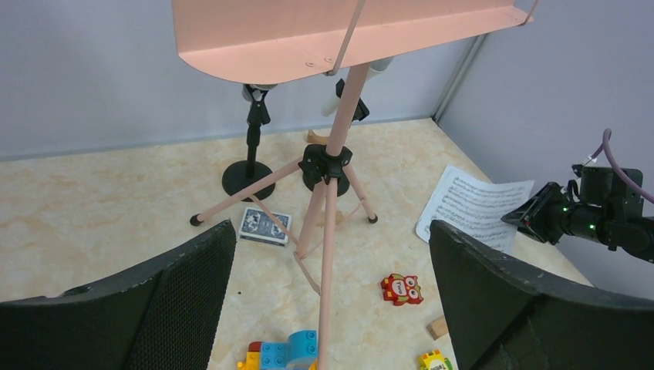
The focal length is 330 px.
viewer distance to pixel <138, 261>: 53.6 cm
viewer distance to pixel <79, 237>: 54.2 cm
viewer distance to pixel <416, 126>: 102.9 cm
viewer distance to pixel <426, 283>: 63.9 cm
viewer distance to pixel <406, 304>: 59.7 cm
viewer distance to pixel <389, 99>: 97.2 cm
